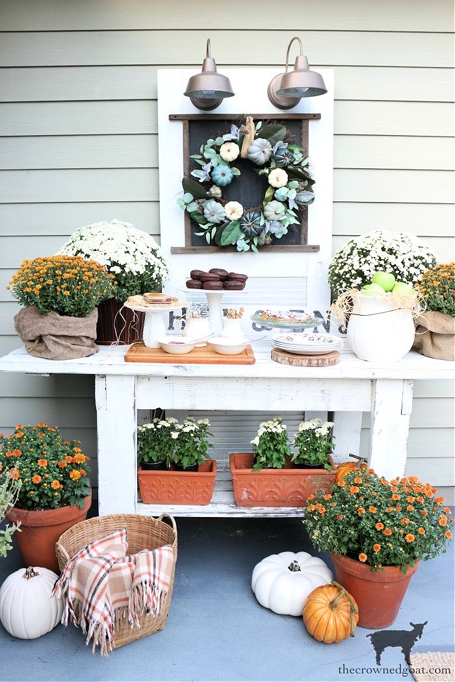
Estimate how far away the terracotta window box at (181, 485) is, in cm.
267.2
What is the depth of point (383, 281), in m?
2.592
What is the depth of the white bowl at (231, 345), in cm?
259.0
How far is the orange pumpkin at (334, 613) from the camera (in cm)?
220.7
